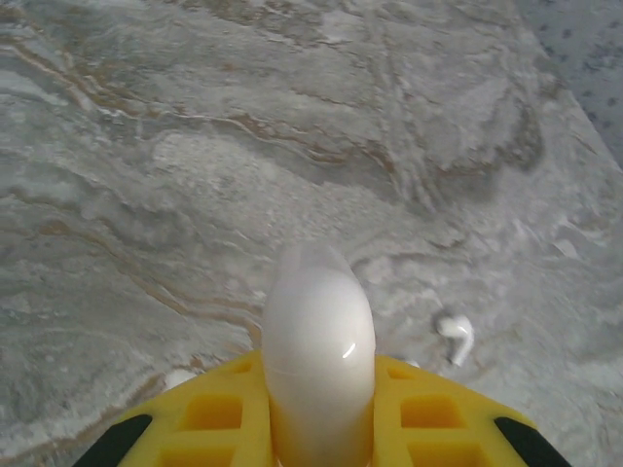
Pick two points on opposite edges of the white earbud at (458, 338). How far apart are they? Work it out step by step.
True span ≈ 2.7 cm
Opposite edges: (449, 316), (466, 355)
Apparent span = √((466 − 449)² + (355 − 316)²) = 43 px
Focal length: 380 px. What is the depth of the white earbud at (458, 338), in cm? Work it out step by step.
Depth = focal length × true span ÷ apparent span = 380 × 2.7 ÷ 43 = 23.9 cm
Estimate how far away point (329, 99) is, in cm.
27.6
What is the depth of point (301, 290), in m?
0.071
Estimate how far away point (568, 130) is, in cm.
45.7
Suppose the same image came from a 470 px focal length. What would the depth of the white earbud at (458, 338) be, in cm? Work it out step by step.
Depth = focal length × true span ÷ apparent span = 470 × 2.7 ÷ 43 = 29.5 cm
